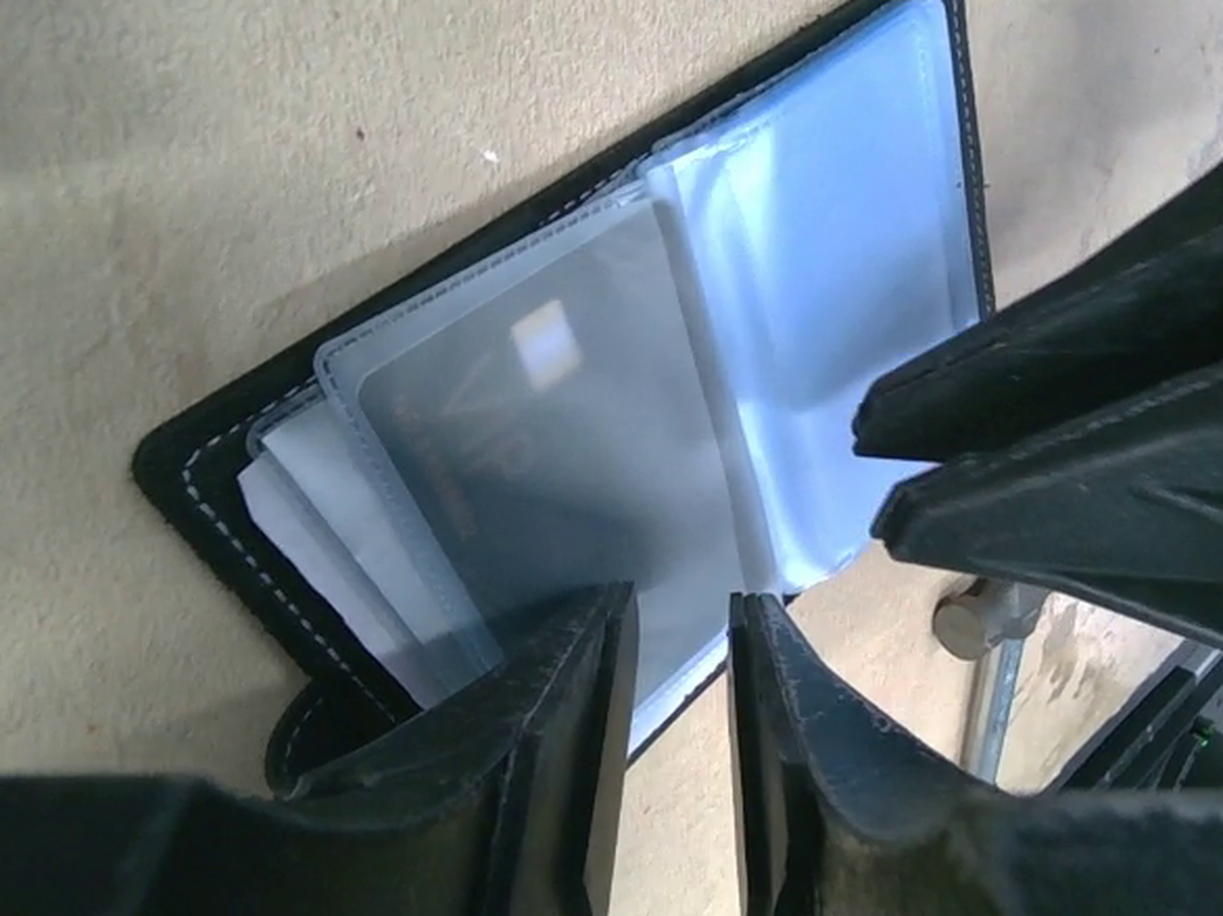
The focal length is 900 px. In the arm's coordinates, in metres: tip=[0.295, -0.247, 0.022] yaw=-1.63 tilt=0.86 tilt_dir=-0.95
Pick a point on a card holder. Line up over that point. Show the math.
Card holder: pixel (764, 291)
Going straight down, the gripper lands at: (643, 588)
Error right in the image ~ 0.023 m
Error up in the image ~ 0.049 m
Image right, in the arm's axes = (cos(yaw), sin(yaw)) = (cos(-1.63), sin(-1.63)) = (-0.059, -0.998)
Image up, in the arm's axes = (-sin(yaw), cos(yaw)) = (0.998, -0.059)
Move = error right * image right + error up * image up = 0.023 * (-0.059, -0.998) + 0.049 * (0.998, -0.059) = (0.048, -0.026) m
Target = tip + move = (0.295, -0.247) + (0.048, -0.026) = (0.343, -0.273) m
Distance to move = sqrt(0.048**2 + (-0.026)**2) = 0.055 m
Lined up before the move (within 0.02 m)? 0.055 >= 0.02, so no
